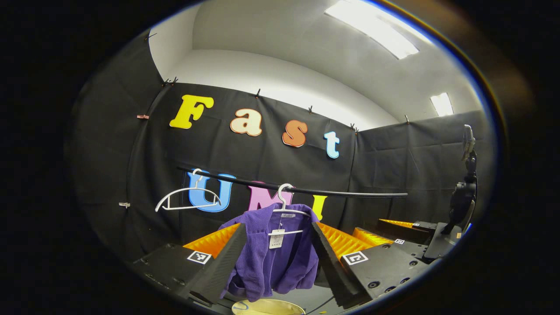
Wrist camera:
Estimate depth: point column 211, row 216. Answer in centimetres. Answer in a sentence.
From the lens, point column 211, row 216 is about 74.1 cm away.
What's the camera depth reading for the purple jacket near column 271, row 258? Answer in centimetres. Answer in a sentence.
The camera is separated from the purple jacket near column 271, row 258 by 38.6 cm.
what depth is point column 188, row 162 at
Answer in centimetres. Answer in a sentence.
The camera depth at point column 188, row 162 is 77.2 cm.
